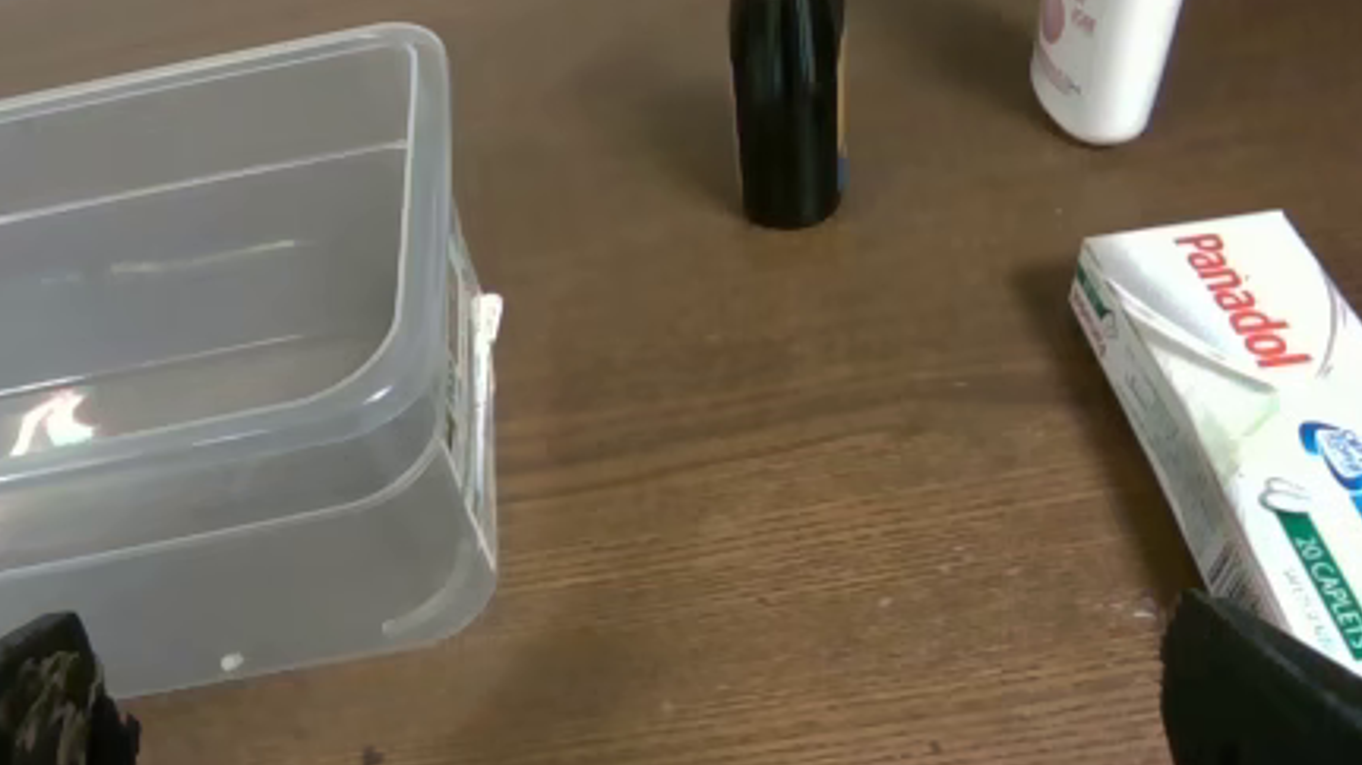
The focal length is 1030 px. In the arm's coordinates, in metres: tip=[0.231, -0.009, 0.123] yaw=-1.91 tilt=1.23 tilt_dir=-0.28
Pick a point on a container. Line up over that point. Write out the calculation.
Container: pixel (39, 349)
Spot straight below the gripper: below the picture
Offset right in the picture ≈ -0.199 m
Offset up in the picture ≈ 0.175 m
Picture right, in the arm's axes = (cos(yaw), sin(yaw)) = (cos(-1.91), sin(-1.91)) = (-0.333, -0.943)
Picture up, in the arm's axes = (-sin(yaw), cos(yaw)) = (0.943, -0.333)
Move = offset right × picture right + offset up × picture up = -0.199 × (-0.333, -0.943) + 0.175 × (0.943, -0.333) = (0.231, 0.129) m
Target = tip + move = (0.231, -0.009) + (0.231, 0.129) = (0.462, 0.120) m
Distance to move = √(0.231² + 0.129²) = 0.265 m
Already lined up (within 0.02 m)? 0.265 ≥ 0.02, so no
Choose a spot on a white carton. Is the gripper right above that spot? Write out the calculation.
White carton: pixel (1350, 532)
Spot straight below the gripper: below the picture
Offset right in the picture ≈ 0.134 m
Offset up in the picture ≈ 0.068 m
Picture right, in the arm's axes = (cos(yaw), sin(yaw)) = (cos(-1.91), sin(-1.91)) = (-0.333, -0.943)
Picture up, in the arm's axes = (-sin(yaw), cos(yaw)) = (0.943, -0.333)
Move = offset right × picture right + offset up × picture up = 0.134 × (-0.333, -0.943) + 0.068 × (0.943, -0.333) = (0.020, -0.149) m
Target = tip + move = (0.231, -0.009) + (0.020, -0.149) = (0.251, -0.158) m
Distance to move = √(0.020² + (-0.149)²) = 0.150 m
Lined up (within 0.02 m)? 0.150 ≥ 0.02, so no
